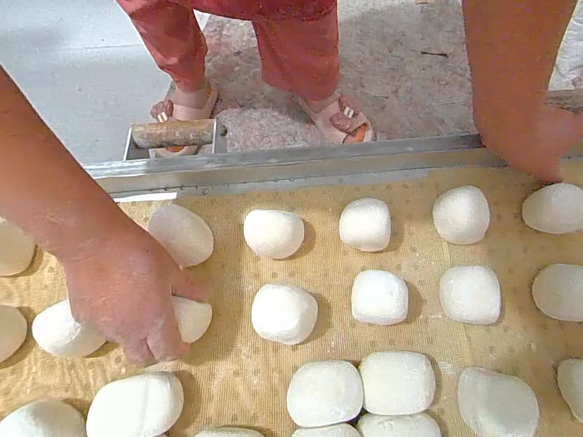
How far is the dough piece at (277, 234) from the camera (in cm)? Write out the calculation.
Endpoints: (243, 233), (304, 233)
True size ~ 6.8 cm
Size in pixels = 304 - 243 = 61 px
Focal length ~ 330 px
Distance from the camera = focal length * true size / size in pixels = 330 * 6.8 / 61 = 36.8 cm
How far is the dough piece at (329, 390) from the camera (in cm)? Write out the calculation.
Endpoints: (286, 394), (363, 394)
True size ~ 7.3 cm
Size in pixels = 363 - 286 = 77 px
Distance from the camera = focal length * true size / size in pixels = 330 * 7.3 / 77 = 31.3 cm
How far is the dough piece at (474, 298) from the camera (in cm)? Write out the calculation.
Endpoints: (439, 295), (501, 295)
True size ~ 6.5 cm
Size in pixels = 501 - 439 = 62 px
Distance from the camera = focal length * true size / size in pixels = 330 * 6.5 / 62 = 34.6 cm
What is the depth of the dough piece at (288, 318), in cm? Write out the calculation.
Endpoints: (250, 314), (318, 314)
True size ~ 6.9 cm
Size in pixels = 318 - 250 = 68 px
Distance from the camera = focal length * true size / size in pixels = 330 * 6.9 / 68 = 33.5 cm
